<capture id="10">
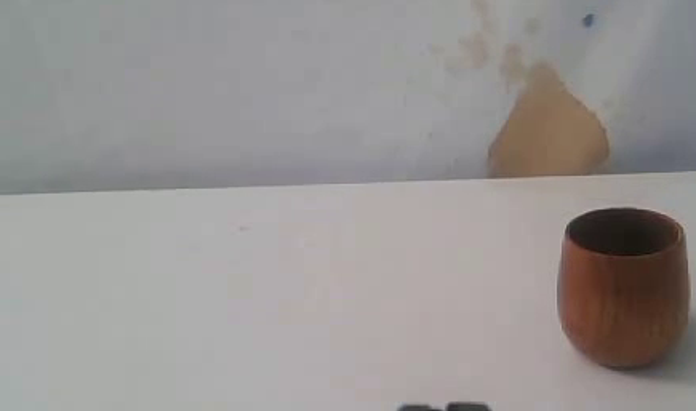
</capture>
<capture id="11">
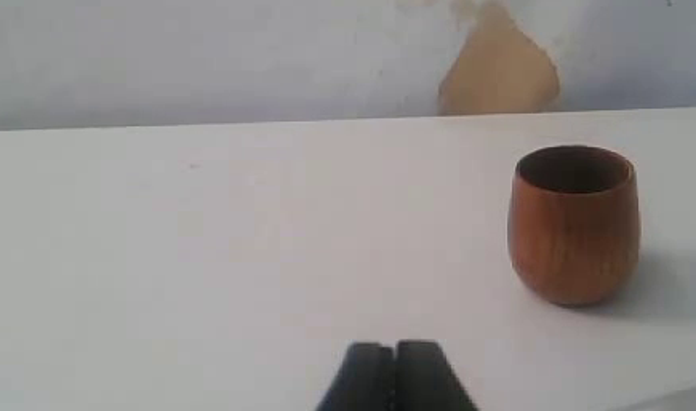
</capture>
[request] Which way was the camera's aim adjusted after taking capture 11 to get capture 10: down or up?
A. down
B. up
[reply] B.
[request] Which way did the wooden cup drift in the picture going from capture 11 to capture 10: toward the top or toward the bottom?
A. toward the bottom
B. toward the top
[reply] A.
